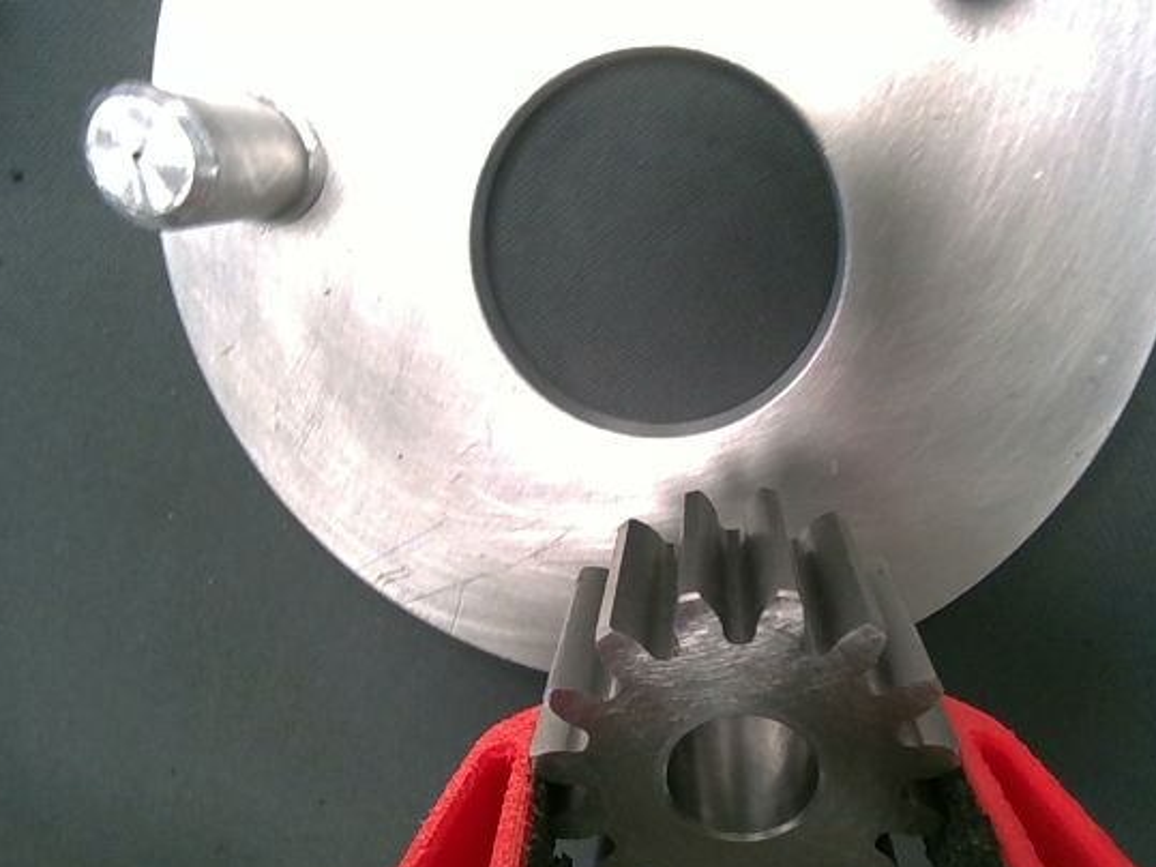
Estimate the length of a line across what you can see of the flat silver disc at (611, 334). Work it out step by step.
True size ~ 13.3 cm
Endpoints: (189, 334), (1154, 334)
Apparent size = 1154 - 189 = 965 px
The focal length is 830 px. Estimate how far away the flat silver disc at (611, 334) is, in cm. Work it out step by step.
Distance from the camera = focal length * true size / apparent size = 830 * 13.3 / 965 = 11.4 cm
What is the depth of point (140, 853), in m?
0.167
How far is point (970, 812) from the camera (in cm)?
7.5
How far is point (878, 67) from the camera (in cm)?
9.8
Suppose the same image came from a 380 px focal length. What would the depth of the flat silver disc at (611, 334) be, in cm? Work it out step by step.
Distance from the camera = focal length * true size / apparent size = 380 * 13.3 / 965 = 5.2 cm
